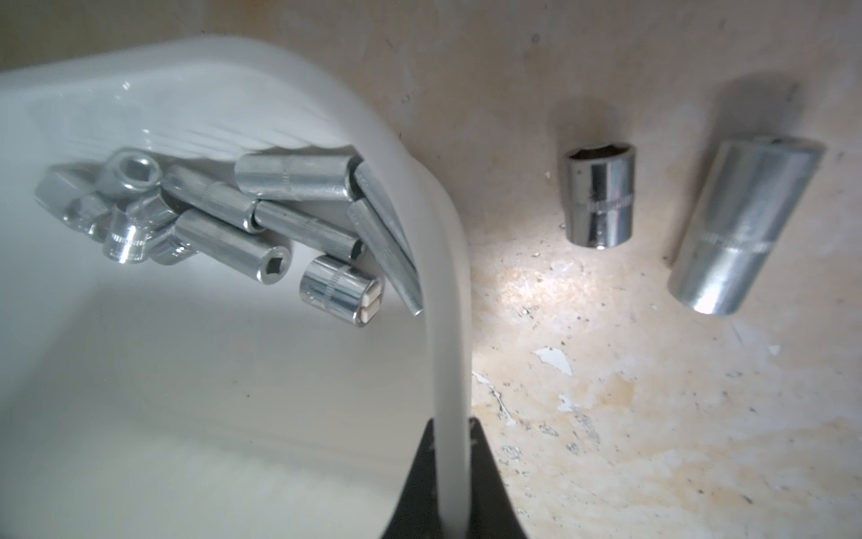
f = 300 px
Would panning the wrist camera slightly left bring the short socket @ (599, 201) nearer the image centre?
no
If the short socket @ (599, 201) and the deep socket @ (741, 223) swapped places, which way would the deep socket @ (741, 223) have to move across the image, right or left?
left
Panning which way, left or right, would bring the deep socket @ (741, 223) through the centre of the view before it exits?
right
